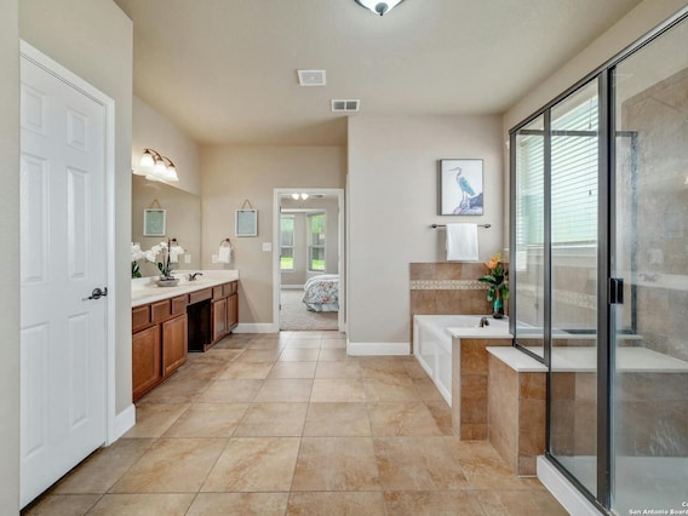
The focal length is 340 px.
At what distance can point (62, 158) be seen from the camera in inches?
67.2

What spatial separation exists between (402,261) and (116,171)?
277cm

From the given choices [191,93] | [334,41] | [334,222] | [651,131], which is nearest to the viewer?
[651,131]

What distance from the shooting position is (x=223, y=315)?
4358 mm

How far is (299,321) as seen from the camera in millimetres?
5616

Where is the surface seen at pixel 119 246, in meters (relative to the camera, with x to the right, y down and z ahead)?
(-1.42, -0.07, 2.12)

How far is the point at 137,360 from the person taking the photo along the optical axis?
8.42 feet

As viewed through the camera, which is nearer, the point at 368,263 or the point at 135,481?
the point at 135,481

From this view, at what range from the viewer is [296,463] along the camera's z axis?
186cm

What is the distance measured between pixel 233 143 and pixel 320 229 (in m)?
5.38

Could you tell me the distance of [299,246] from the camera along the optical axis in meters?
10.1

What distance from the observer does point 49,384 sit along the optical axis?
5.39ft

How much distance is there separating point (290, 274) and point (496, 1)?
8.64 m

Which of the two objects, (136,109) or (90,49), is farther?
(136,109)

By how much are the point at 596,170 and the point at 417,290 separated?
2.50 m

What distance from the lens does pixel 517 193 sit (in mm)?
2084

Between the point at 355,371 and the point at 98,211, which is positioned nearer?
the point at 98,211

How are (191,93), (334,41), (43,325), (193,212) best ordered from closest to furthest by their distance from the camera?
(43,325) → (334,41) → (191,93) → (193,212)

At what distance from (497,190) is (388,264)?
1.50 m

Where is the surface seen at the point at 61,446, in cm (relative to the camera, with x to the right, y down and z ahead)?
(-144, 96, 171)

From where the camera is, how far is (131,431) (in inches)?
86.3

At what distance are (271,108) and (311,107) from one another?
42 cm

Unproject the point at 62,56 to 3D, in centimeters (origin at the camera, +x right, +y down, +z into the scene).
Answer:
(-142, -102, 170)
